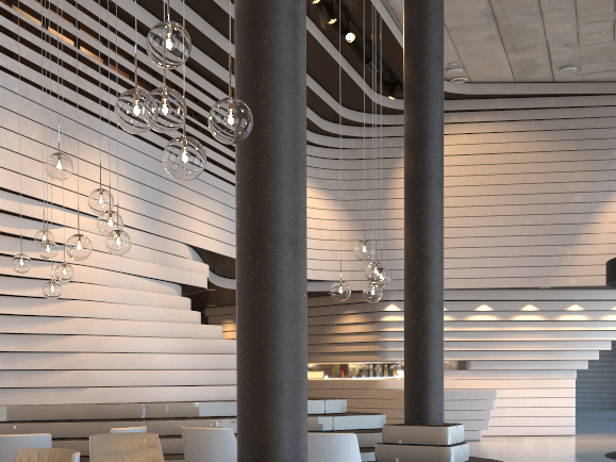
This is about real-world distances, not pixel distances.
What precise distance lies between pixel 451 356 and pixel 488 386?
98cm

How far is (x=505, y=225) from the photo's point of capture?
17030mm

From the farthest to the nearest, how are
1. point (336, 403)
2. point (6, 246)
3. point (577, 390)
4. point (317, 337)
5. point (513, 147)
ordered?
point (577, 390), point (317, 337), point (513, 147), point (336, 403), point (6, 246)

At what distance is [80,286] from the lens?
9.58 meters

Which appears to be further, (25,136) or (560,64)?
(560,64)

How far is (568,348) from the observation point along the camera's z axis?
1796 cm

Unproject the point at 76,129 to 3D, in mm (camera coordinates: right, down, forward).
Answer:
(-2358, -1024, 9704)

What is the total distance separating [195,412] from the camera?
990cm

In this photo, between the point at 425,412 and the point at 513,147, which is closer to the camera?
the point at 425,412

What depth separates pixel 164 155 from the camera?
144 inches

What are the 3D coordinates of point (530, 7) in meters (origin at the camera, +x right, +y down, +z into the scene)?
(2.98, -2.94, 13.74)

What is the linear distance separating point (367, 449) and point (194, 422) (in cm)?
194

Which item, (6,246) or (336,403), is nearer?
(6,246)

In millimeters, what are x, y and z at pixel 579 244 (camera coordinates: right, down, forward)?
(4672, 275, 16879)

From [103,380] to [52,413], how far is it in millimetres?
643

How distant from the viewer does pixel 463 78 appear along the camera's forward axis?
16.6 m

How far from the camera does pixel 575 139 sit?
17210 millimetres

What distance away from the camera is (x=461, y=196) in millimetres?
17221

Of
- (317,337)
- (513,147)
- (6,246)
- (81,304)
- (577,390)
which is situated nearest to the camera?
(6,246)

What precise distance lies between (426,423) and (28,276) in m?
4.09

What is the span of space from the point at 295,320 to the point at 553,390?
14.3 m

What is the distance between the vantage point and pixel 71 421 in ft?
30.7

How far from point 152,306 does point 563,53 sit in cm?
828
